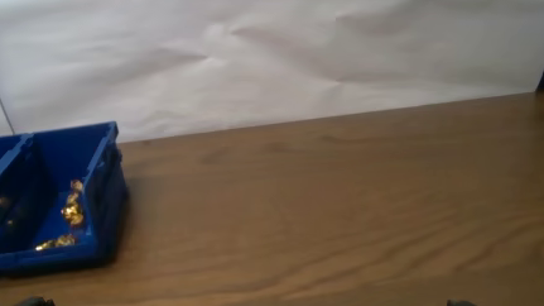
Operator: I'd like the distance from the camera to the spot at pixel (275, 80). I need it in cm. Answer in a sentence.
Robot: It's about 59.8 cm away.
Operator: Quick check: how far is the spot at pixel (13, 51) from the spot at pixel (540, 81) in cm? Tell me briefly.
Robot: Close to 76.9 cm.
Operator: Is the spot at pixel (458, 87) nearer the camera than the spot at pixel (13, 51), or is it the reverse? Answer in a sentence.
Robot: The spot at pixel (13, 51) is closer to the camera.
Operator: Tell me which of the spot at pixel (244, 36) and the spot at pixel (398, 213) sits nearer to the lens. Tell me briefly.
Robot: Should be the spot at pixel (398, 213).
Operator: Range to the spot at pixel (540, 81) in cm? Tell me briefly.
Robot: Roughly 67.2 cm.
